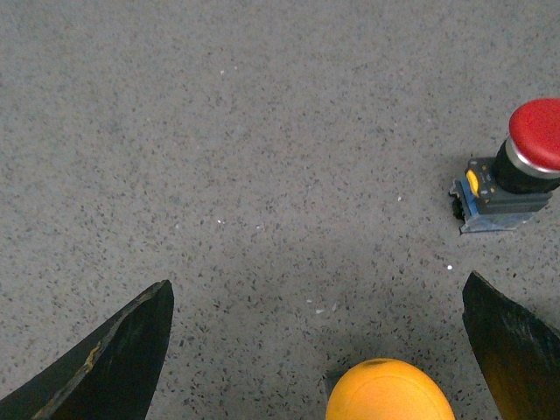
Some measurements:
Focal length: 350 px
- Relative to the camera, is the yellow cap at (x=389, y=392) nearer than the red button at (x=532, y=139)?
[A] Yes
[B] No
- A
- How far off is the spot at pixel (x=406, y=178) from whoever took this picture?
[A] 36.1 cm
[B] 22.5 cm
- B
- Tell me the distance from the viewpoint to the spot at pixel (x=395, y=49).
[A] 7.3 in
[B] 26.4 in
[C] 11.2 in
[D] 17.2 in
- C
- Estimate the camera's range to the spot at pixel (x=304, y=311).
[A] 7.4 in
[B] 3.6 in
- A
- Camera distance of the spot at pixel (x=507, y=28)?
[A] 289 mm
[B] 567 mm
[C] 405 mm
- A
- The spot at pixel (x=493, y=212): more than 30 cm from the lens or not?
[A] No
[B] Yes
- A
